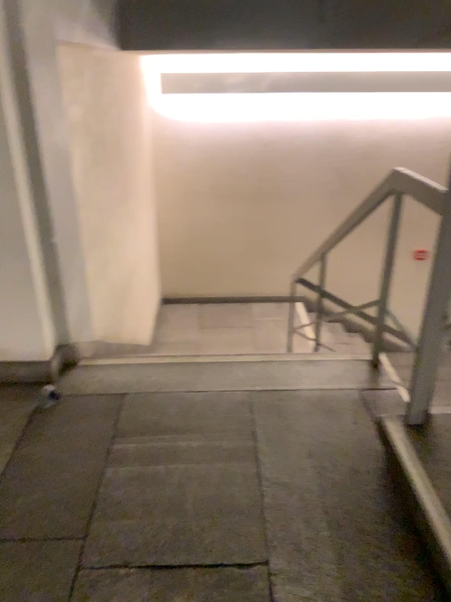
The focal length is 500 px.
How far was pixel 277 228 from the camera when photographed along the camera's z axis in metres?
3.53

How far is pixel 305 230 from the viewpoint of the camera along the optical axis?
11.4 feet

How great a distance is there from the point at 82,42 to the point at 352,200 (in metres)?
1.57

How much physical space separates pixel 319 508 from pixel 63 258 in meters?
1.46

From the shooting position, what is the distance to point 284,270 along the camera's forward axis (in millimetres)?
3607

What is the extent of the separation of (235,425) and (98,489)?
1.93 feet

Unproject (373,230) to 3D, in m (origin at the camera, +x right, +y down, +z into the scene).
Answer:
(0.84, -0.36, 2.85)

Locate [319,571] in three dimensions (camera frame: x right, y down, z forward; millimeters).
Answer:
(273, 795, 1446)

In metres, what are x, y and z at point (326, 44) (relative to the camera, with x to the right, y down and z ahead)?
(0.81, -1.99, 4.01)

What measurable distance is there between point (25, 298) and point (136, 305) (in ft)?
4.29

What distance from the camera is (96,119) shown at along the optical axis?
258 cm

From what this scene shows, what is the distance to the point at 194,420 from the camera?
208 cm

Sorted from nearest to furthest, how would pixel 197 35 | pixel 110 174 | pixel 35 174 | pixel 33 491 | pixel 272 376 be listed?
pixel 33 491 < pixel 35 174 < pixel 272 376 < pixel 110 174 < pixel 197 35

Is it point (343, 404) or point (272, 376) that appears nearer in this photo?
point (343, 404)

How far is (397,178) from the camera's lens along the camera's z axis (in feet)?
7.20

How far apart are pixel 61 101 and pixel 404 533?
2040 mm

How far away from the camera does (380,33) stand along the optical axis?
389 cm

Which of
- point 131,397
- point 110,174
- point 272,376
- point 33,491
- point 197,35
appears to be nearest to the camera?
point 33,491

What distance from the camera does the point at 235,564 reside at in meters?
1.47

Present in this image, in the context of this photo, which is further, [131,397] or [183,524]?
[131,397]

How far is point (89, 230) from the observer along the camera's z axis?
96.7 inches

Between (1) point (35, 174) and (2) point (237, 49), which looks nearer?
(1) point (35, 174)

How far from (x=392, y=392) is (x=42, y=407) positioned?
5.05ft
